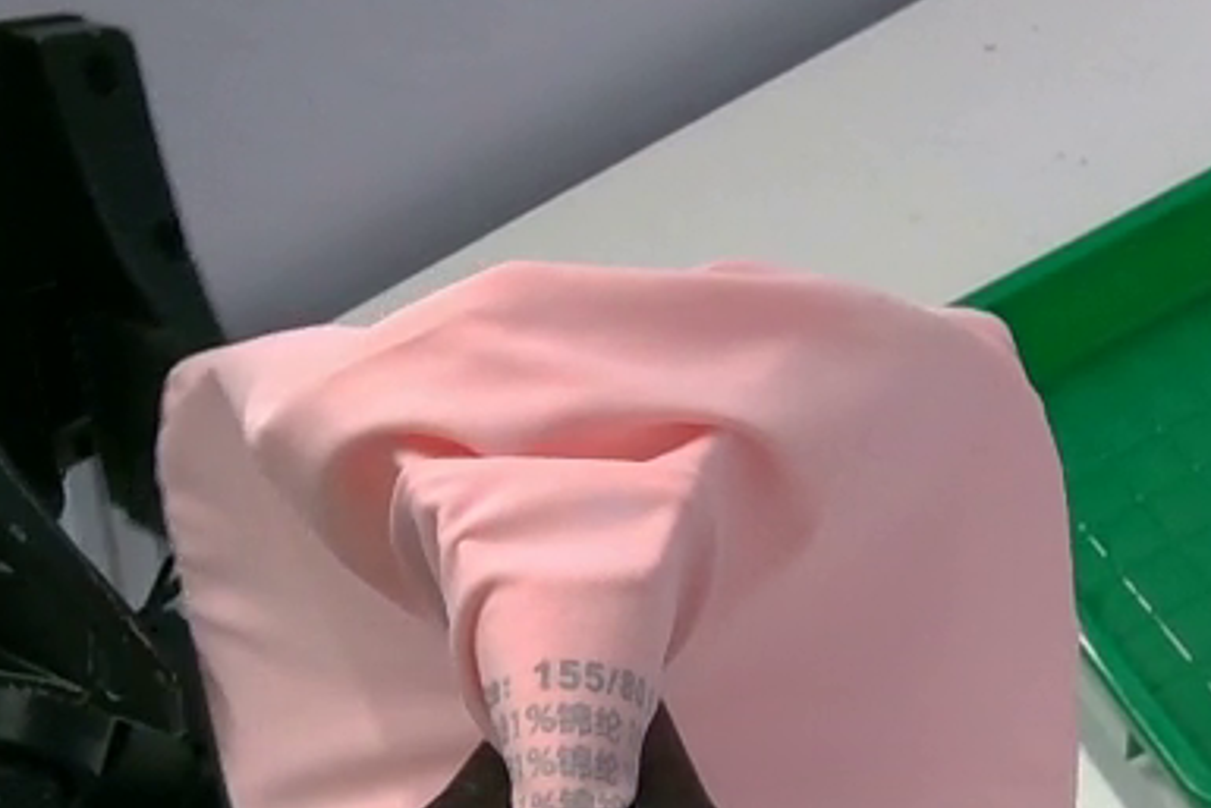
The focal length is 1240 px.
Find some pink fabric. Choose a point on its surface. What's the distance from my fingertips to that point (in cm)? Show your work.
Where the fingertips would meet: at (590, 716), depth ≈ 14.9 cm
Pink fabric: at (542, 504), depth ≈ 12.6 cm
Ahead = object depth - fingertip depth = 12.6 - 14.9 = -2.3 cm
Right of the fingertips ≈ -0.4 cm
Down from the fingertips ≈ -2.4 cm
Straight-line distance = √(ahead² + right² + down²) = √((-2.3)² + (-0.4)² + (-2.4)²) = 3.3 cm
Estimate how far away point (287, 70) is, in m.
0.668
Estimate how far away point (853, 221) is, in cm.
66.7
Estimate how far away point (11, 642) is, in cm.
22.0
